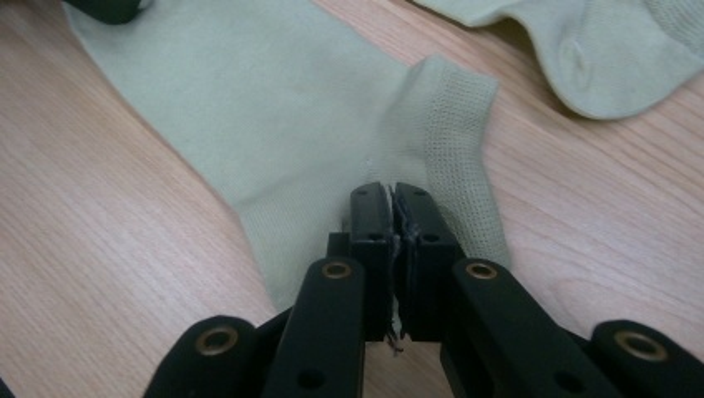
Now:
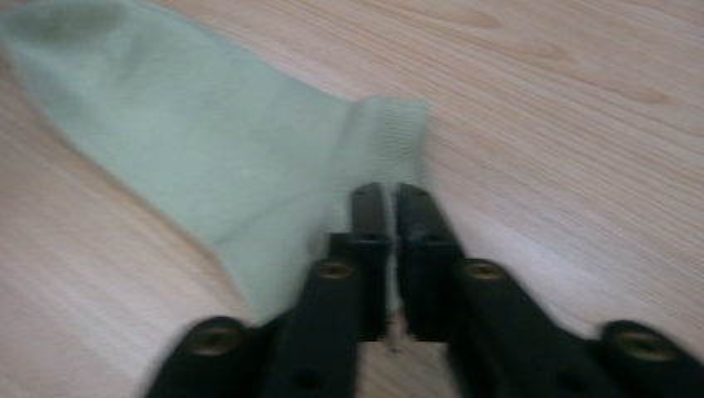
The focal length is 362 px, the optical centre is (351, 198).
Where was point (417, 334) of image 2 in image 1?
on the gripper
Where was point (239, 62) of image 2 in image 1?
out of view
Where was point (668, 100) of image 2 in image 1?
out of view
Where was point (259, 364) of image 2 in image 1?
on the gripper
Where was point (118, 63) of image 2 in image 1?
out of view
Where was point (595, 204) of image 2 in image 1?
out of view
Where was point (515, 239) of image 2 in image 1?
out of view
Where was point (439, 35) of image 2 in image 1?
out of view
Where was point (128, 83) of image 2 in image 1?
out of view
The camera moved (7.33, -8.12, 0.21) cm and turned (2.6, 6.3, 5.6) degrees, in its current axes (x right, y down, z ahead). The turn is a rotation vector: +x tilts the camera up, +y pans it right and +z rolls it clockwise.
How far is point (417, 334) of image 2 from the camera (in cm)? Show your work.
In image 1: it moves with the camera, so can't triangulate
Estimated depth: about 7.8 cm
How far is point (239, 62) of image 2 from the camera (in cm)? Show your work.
In image 1: out of view, so can't triangulate
Estimated depth: about 16.3 cm
